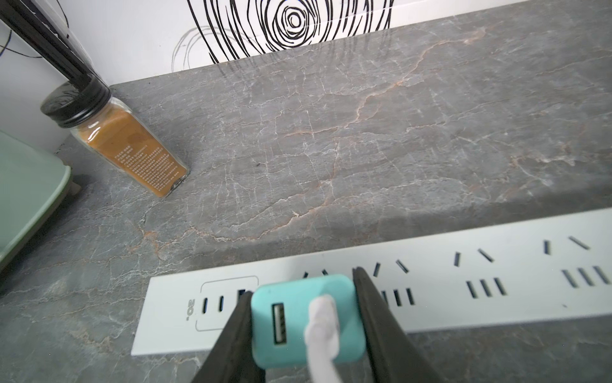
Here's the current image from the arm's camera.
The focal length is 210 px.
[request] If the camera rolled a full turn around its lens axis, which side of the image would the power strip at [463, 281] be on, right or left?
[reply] right
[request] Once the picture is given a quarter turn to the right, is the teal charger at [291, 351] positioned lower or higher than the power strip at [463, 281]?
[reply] higher
